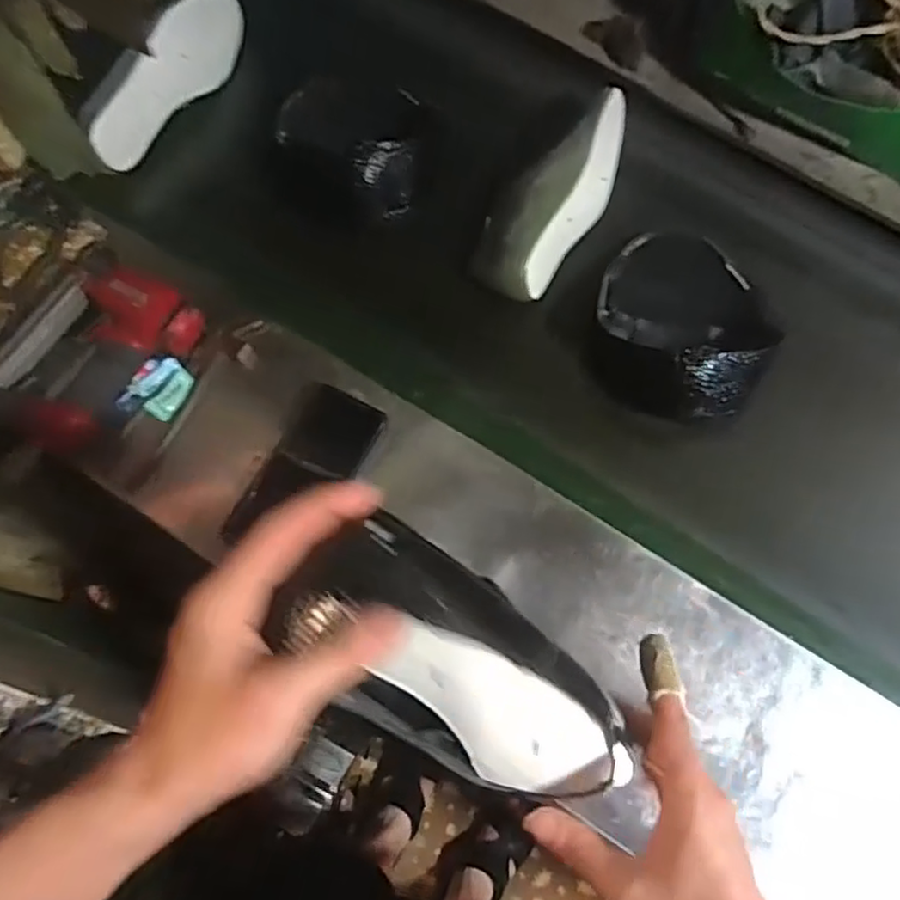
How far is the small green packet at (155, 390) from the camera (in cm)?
61.3
